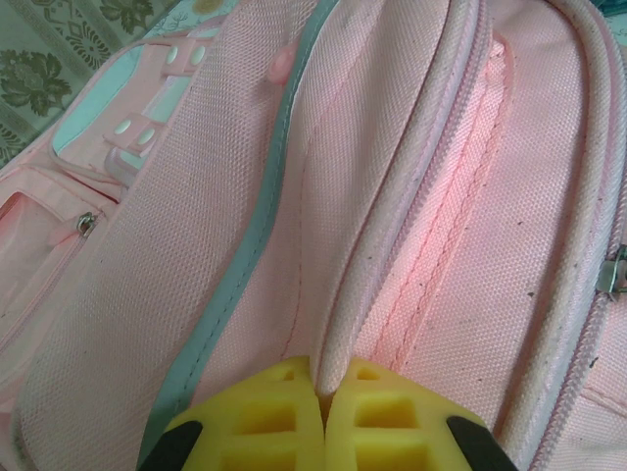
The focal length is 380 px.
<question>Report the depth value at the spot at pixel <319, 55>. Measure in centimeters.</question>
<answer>11.4 centimeters.</answer>
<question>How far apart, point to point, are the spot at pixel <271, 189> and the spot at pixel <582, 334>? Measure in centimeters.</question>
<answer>8.7 centimeters.</answer>
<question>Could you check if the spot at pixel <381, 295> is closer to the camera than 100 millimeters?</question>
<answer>Yes.</answer>
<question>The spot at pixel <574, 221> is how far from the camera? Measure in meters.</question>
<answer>0.085 meters.</answer>
